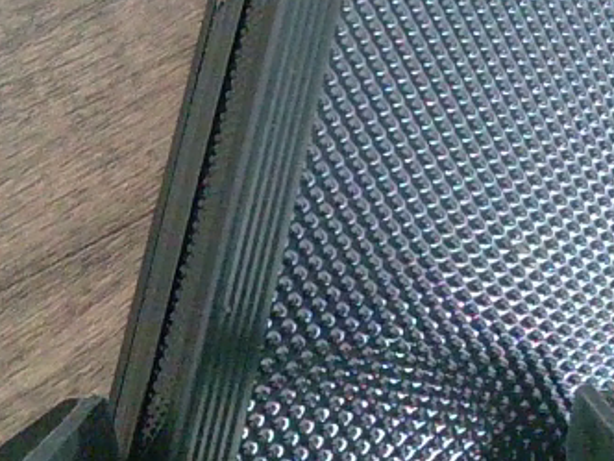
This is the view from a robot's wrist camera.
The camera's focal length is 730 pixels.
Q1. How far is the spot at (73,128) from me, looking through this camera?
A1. Roughly 5.3 inches from the viewpoint.

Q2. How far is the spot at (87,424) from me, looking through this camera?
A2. Roughly 3.3 inches from the viewpoint.

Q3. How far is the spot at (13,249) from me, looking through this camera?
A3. Roughly 5.2 inches from the viewpoint.

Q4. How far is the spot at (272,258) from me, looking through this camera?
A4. Roughly 3.2 inches from the viewpoint.

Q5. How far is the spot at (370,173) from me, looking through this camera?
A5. Roughly 3.4 inches from the viewpoint.

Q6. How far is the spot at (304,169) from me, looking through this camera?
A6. Roughly 3.3 inches from the viewpoint.

